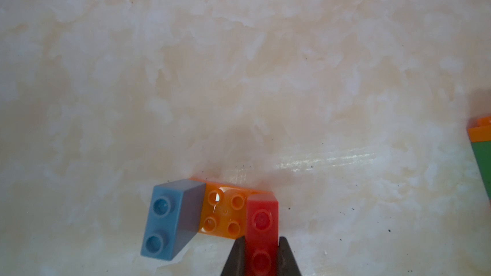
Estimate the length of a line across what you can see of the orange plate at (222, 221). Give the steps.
Physical size ≈ 3.2 cm
Edge pixels: (222, 236), (231, 185)
Apparent size = √((231 − 222)² + (236 − 185)²) = 52 px
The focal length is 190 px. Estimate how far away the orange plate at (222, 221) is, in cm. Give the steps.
Distance = focal length × physical size ÷ apparent size = 190 × 3.2 ÷ 52 = 11.7 cm
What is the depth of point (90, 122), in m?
0.151
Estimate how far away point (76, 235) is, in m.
0.142
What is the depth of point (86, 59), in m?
0.157
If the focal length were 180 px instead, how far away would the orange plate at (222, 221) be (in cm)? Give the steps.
Distance = focal length × physical size ÷ apparent size = 180 × 3.2 ÷ 52 = 11.1 cm
